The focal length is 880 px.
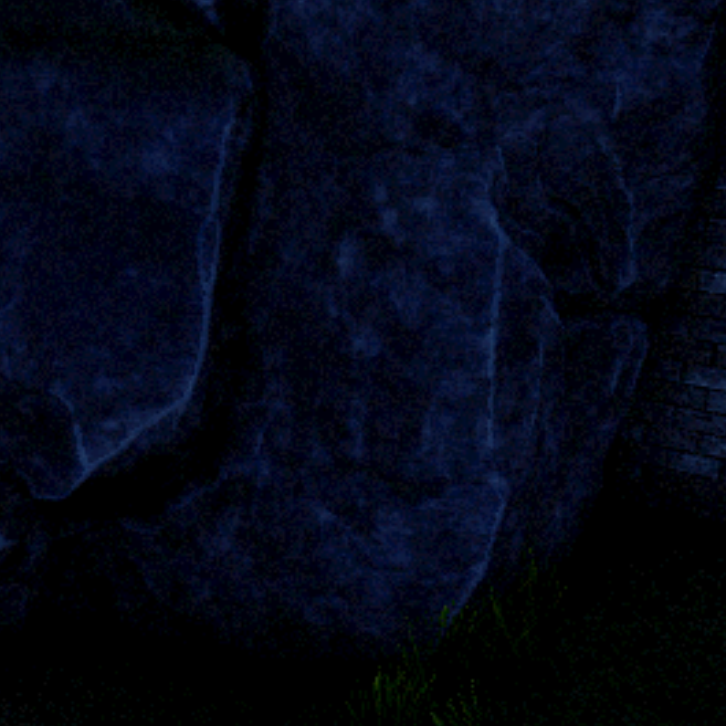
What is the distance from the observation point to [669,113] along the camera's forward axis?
18.3ft

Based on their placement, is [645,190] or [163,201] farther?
[645,190]

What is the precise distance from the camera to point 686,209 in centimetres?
595

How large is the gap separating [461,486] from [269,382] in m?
1.37

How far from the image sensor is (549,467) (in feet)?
19.9

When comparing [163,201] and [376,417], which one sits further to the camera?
[376,417]

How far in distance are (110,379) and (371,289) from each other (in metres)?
1.67

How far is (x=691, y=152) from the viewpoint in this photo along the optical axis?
5726 mm

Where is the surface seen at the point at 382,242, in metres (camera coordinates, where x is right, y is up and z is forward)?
(0.11, 0.77, 5.45)

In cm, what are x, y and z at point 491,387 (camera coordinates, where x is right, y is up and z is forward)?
(80, -13, 557)

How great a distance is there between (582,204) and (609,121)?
56cm

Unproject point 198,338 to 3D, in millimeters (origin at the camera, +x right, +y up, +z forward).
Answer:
(-991, 162, 5212)

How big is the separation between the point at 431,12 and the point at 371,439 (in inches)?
106

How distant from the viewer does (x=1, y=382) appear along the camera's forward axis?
509 centimetres

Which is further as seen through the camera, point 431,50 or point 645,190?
point 645,190

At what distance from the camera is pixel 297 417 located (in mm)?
5560

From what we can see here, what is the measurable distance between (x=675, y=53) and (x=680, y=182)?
85 centimetres

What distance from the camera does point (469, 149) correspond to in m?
5.40

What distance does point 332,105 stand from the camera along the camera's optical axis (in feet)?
17.7

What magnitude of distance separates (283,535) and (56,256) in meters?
2.23

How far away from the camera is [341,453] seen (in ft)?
18.3
